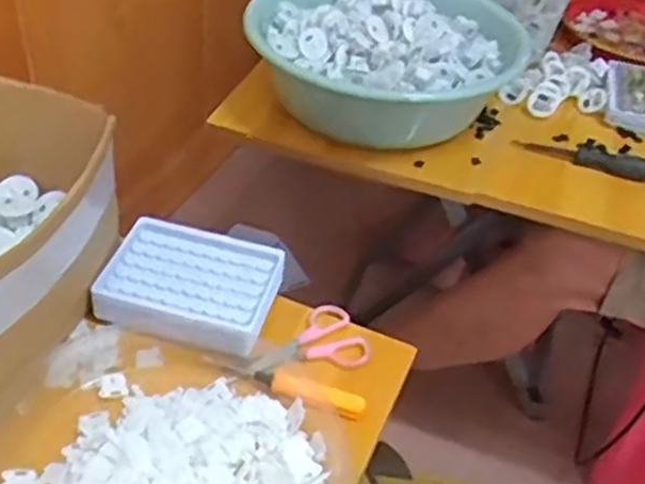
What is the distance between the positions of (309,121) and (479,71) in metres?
0.19

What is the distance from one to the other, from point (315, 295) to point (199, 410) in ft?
2.92

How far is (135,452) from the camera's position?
1.627 feet

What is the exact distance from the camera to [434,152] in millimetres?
819

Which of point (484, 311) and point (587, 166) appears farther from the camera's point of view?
point (484, 311)

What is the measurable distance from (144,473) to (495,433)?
0.79 metres

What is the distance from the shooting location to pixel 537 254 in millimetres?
872

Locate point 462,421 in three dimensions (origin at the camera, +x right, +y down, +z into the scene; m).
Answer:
(0.209, 0.269, 1.165)

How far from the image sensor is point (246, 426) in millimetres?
530

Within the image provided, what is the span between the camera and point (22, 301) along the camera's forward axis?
46.3cm

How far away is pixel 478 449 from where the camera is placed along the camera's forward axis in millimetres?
1164

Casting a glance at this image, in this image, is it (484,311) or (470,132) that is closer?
(470,132)

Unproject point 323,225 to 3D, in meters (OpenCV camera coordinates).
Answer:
(0.001, -0.029, 1.340)

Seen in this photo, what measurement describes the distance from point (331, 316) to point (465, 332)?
394 mm

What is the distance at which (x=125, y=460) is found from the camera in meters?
0.49

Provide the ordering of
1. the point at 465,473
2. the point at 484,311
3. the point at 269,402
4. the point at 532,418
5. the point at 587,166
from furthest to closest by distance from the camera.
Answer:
the point at 532,418 → the point at 465,473 → the point at 484,311 → the point at 587,166 → the point at 269,402

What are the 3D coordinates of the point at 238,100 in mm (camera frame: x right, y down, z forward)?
(-90, -150, 818)

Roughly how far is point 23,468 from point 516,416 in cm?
85.4

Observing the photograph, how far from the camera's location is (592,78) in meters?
0.94

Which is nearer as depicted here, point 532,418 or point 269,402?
point 269,402

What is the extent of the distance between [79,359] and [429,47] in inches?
18.86

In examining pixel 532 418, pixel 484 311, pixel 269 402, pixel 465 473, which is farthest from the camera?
pixel 532 418

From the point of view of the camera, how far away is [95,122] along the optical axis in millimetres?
573
